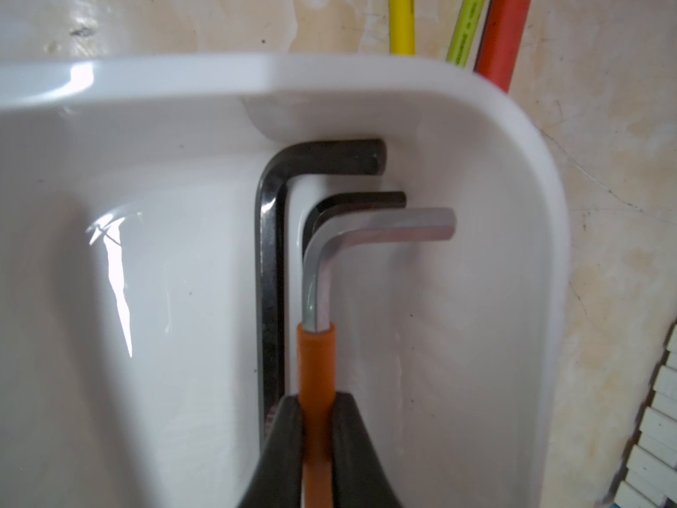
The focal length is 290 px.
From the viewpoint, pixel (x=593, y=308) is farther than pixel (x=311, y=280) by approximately 4.9 in.
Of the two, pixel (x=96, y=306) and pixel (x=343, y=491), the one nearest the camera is pixel (x=343, y=491).
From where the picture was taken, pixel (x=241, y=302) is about 4.7 in away.
